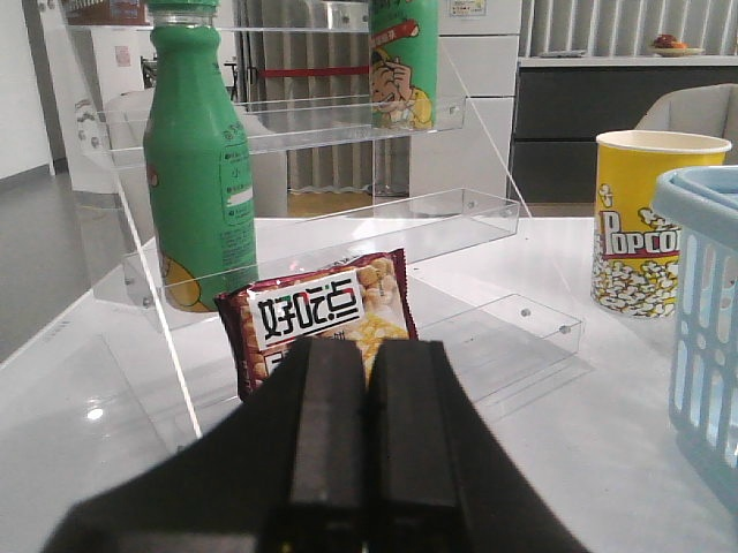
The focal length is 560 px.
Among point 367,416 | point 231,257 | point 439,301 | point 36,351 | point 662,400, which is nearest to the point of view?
point 367,416

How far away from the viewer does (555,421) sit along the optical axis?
16.96 inches

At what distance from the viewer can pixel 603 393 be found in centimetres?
46.5

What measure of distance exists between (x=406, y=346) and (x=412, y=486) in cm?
3.9

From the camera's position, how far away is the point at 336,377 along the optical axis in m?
0.099

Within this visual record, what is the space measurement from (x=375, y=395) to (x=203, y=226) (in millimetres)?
291

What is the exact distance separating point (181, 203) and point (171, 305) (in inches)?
2.80

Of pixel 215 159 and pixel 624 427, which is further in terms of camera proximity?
pixel 624 427

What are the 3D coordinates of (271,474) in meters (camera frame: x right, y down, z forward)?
(-0.012, 0.028, 0.072)

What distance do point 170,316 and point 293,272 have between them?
8.6 cm

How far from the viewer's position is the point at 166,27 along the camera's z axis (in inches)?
13.01

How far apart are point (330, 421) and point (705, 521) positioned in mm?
353

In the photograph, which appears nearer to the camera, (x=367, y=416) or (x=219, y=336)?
(x=367, y=416)

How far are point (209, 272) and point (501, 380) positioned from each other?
10.29 inches

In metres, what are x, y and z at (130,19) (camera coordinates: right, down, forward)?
(-0.187, -0.181, 0.445)

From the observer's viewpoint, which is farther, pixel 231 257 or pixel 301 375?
pixel 231 257

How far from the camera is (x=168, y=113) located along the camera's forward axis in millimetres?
344

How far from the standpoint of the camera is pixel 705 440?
1.201 ft

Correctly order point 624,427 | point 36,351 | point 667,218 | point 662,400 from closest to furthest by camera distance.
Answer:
point 667,218 < point 624,427 < point 662,400 < point 36,351

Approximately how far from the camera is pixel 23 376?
493mm

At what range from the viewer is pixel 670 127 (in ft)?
5.266

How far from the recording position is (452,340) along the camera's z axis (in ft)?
1.804

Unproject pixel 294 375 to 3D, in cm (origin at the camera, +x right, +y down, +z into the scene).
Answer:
(-1.3, 2.2, 9.8)
